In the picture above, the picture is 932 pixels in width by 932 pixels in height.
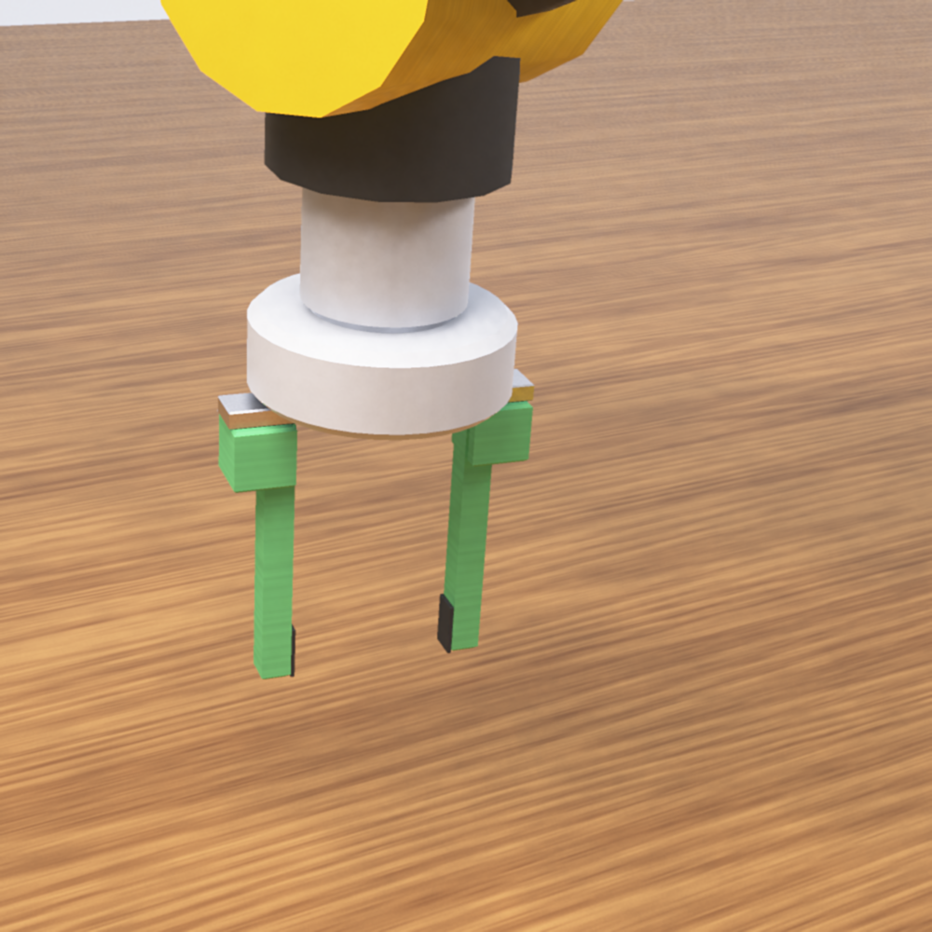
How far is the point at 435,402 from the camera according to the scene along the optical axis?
1.667ft

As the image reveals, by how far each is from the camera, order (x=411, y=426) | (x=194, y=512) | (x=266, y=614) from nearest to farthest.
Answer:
(x=411, y=426)
(x=266, y=614)
(x=194, y=512)

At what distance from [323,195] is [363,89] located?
6.1 cm

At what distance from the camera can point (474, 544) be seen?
0.580 metres

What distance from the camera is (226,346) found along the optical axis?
4.343ft

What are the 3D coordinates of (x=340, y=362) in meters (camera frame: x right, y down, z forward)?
(-0.036, -0.030, 0.500)

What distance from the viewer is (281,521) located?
54.9 centimetres

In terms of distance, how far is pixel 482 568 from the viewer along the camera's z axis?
586 millimetres

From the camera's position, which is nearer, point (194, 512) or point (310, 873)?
point (310, 873)

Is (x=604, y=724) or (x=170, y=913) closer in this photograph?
(x=170, y=913)

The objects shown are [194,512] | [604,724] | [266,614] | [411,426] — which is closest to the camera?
[411,426]

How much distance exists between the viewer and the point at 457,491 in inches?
22.60

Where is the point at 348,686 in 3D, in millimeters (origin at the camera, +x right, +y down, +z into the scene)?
(-52, 97, 761)

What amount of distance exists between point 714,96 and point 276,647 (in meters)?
2.468

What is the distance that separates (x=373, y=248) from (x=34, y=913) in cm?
26.5

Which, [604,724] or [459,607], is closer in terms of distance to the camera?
[459,607]

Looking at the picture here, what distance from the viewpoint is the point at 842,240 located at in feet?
5.631

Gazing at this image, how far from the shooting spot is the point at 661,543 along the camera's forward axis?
0.926 meters

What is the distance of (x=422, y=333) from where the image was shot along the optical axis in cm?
51.7

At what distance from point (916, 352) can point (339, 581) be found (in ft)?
1.992

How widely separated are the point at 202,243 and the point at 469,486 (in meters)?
1.185

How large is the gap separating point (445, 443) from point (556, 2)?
642 mm

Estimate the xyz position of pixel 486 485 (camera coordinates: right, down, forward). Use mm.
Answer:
(7, 6, 572)
